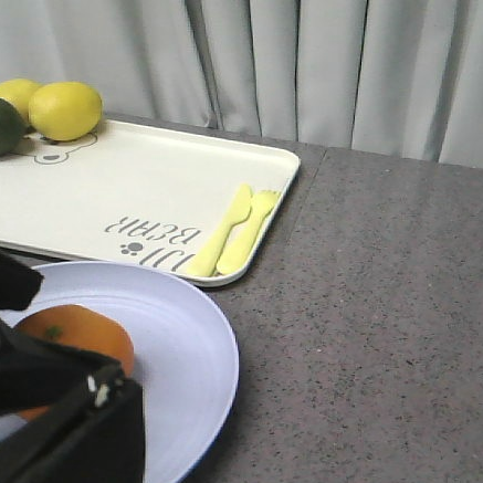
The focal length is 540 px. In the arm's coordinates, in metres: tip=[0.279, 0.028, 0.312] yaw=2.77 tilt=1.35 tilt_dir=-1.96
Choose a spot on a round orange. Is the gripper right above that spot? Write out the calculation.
Round orange: pixel (71, 325)
Spot straight below the gripper: below the image
Error right in the image ~ -0.138 m
Error up in the image ~ 0.166 m
Image right, in the arm's axes = (cos(yaw), sin(yaw)) = (cos(2.77), sin(2.77)) = (-0.932, 0.363)
Image up, in the arm's axes = (-sin(yaw), cos(yaw)) = (-0.363, -0.932)
Move = error right * image right + error up * image up = -0.138 * (-0.932, 0.363) + 0.166 * (-0.363, -0.932) = (0.068, -0.205) m
New position = tip + move = (0.279, 0.028) + (0.068, -0.205) = (0.347, -0.177) m
Distance to move = sqrt(0.068**2 + (-0.205)**2) = 0.216 m
Lined up (within 0.02 m)? 0.216 >= 0.02, so no
